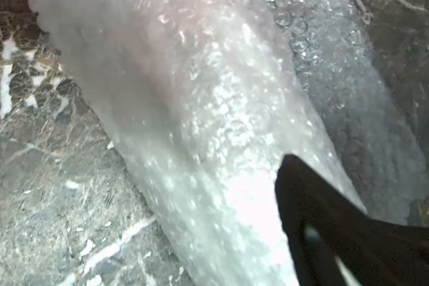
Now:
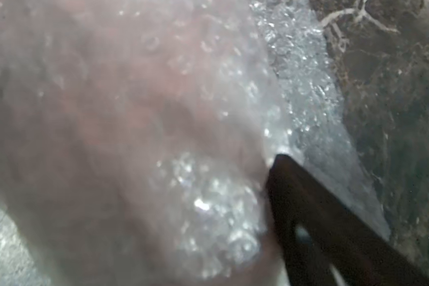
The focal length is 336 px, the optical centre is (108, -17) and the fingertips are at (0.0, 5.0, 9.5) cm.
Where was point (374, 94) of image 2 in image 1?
[402, 65]
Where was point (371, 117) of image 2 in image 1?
[399, 85]
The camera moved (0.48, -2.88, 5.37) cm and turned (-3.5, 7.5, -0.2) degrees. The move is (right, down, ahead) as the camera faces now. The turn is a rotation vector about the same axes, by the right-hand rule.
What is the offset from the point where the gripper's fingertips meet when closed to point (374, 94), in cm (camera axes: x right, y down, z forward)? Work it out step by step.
In image 1: (402, 65)
Lens distortion: small
Corrected for the turn = (402, 65) rotated by (3.5, -7.5, 0.2) degrees = (329, 38)
Shift in y = 38 - 94 = -56 px
Pixels from centre = 38 - (-17) = 55 px
Depth = (focal length * move down - pixels from centre * move ahead) / shift = (336 * (-2.88) - 55 * 5.37) / (-56) = (-967.68 - 295.35) / (-56) = -1263.03 / (-56) = 22.6 cm
Right of the camera: about 18.0 cm
Down from the camera: about 7.0 cm
Offset = (right, down, depth) - fingertips = (18.0, 7.0, 22.6) - (0.0, 5.0, 9.5) = (18.0, 2.0, 13.1) cm
Between the fingers? no
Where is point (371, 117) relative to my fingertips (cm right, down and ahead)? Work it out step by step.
In image 1: (399, 85)
Lens distortion: small
Corrected for the turn = (399, 85) rotated by (3.5, -7.5, 0.2) degrees = (326, 55)
Shift in y = 55 - 117 = -62 px
Pixels from centre = 55 - (-17) = 72 px
Depth = (focal length * move down - pixels from centre * move ahead) / shift = (336 * (-2.88) - 72 * 5.37) / (-62) = (-967.68 - 386.64) / (-62) = -1354.32 / (-62) = 21.8 cm
Right of the camera: about 17.2 cm
Down from the camera: about 8.2 cm
Offset = (right, down, depth) - fingertips = (17.2, 8.2, 21.8) - (0.0, 5.0, 9.5) = (17.2, 3.2, 12.3) cm
Between the fingers? no
